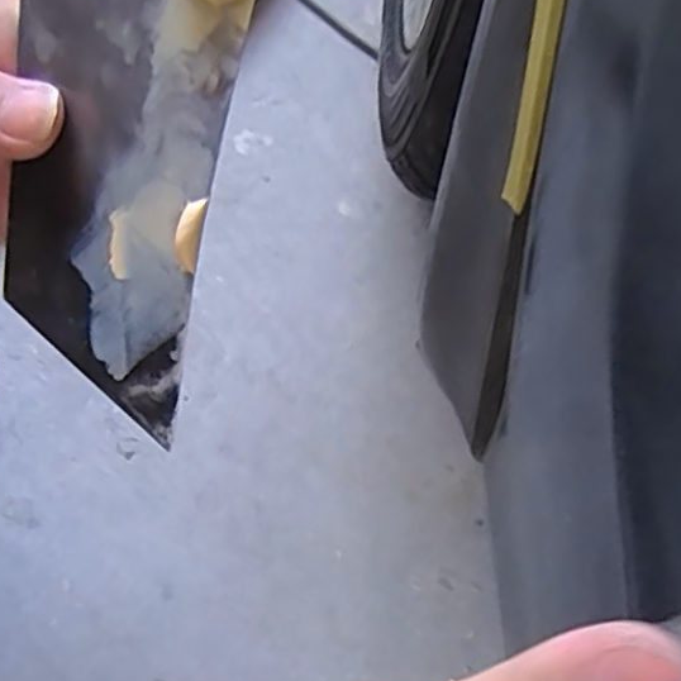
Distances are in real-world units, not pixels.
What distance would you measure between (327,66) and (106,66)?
54.8 cm

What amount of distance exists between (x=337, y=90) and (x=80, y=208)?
1.767 feet

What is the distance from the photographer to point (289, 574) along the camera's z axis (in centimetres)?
58.0

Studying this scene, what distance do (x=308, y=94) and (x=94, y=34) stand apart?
0.520m

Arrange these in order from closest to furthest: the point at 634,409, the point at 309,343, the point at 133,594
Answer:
the point at 634,409 → the point at 133,594 → the point at 309,343

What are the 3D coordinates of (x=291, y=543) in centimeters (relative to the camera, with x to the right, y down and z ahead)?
(-3.8, 15.6, 58.8)

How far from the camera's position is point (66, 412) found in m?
0.608

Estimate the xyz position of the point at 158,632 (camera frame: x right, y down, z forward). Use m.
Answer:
(-0.136, 0.219, 0.558)

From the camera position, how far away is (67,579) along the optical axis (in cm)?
56.4

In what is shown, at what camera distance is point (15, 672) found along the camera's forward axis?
0.541 m

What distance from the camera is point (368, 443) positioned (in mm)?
616

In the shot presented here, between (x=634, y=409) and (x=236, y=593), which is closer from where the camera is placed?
(x=634, y=409)

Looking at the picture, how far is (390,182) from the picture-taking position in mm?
691

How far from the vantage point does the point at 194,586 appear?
0.572 metres

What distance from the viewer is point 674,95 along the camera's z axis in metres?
0.148

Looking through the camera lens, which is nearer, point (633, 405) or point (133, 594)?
point (633, 405)

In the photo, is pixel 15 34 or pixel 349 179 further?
pixel 349 179

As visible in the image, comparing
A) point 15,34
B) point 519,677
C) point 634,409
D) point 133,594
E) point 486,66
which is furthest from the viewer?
point 133,594

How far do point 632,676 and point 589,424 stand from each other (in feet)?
0.236

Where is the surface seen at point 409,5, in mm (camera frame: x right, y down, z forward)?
(48, -244, 611)

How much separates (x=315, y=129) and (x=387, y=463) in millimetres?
293

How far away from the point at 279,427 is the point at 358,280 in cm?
13.9

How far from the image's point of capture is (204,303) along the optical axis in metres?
0.634
